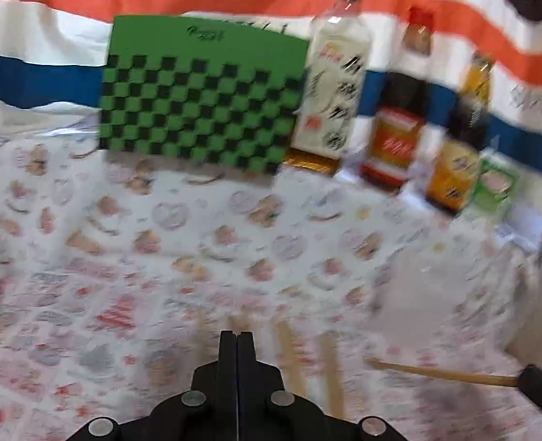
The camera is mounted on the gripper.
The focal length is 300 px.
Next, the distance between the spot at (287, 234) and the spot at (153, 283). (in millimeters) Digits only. 158
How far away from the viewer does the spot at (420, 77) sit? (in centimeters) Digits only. 30.1
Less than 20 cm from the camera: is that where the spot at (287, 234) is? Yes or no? no
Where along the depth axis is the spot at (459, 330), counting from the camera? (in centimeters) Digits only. 37.7
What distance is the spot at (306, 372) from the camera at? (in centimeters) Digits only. 24.0
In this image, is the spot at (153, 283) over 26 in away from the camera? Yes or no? no
